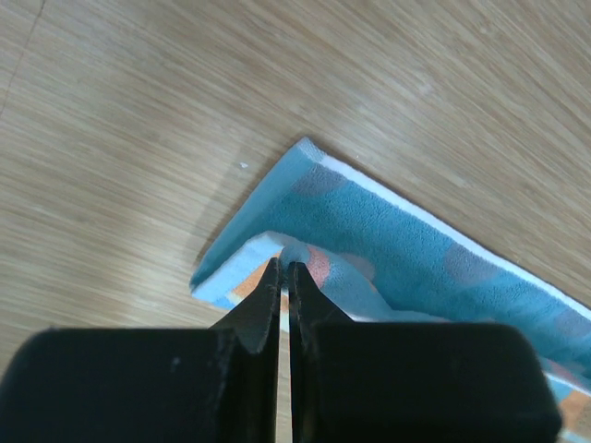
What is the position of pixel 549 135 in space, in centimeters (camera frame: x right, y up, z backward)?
(13.5, 4.7, -19.1)

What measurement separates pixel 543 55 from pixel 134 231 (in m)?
0.230

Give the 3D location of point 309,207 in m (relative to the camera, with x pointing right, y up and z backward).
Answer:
(0.008, 0.009, -0.210)

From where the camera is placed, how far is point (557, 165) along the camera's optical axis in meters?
0.203

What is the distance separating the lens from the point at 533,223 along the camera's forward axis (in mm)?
228

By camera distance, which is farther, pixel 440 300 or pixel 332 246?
pixel 440 300

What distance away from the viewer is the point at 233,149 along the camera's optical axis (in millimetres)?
185

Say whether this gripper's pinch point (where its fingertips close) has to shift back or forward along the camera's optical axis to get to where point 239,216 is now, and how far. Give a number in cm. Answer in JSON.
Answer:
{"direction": "forward", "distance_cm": 6.1}

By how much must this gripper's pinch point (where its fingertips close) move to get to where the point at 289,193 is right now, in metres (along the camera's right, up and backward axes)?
(0.000, 0.035, -0.054)

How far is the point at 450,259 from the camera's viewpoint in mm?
242

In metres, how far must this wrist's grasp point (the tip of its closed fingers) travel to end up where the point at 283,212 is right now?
0.067

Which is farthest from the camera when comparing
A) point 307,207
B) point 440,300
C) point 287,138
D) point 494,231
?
point 440,300

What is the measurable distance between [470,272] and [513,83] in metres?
0.128

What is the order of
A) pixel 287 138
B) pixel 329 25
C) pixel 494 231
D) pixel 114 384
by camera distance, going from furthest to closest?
pixel 494 231 > pixel 287 138 > pixel 329 25 > pixel 114 384

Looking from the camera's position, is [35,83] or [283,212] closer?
[35,83]

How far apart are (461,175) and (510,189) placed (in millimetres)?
34

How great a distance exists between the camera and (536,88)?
175 mm

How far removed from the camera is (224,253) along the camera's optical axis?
22.4 centimetres

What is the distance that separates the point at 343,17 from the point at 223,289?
0.166 meters

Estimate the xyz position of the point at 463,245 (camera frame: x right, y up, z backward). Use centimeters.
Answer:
(10.8, -1.5, -23.5)

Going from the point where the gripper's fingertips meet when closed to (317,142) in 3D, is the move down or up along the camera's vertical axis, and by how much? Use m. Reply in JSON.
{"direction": "up", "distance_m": 0.060}

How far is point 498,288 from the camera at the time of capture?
26.3 centimetres

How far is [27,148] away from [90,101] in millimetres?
44

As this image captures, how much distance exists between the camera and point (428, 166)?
198 millimetres

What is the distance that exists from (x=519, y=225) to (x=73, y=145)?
261 millimetres

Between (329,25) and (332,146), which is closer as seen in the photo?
(329,25)

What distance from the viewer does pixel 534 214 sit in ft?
0.734
